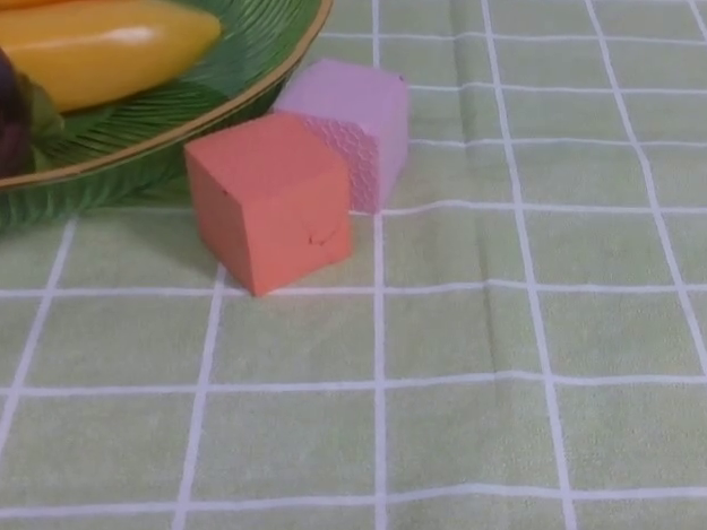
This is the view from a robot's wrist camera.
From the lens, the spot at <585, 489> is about 10.3 inches away.
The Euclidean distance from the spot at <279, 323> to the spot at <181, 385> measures 1.4 inches.
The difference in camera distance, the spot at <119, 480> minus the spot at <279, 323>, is -1.6 inches.
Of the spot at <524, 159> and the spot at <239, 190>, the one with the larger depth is the spot at <524, 159>.
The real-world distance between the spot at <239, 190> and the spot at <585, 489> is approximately 5.0 inches.
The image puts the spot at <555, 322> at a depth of 12.0 inches.
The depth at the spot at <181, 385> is 11.4 inches.
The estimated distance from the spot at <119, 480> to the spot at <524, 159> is 7.1 inches.
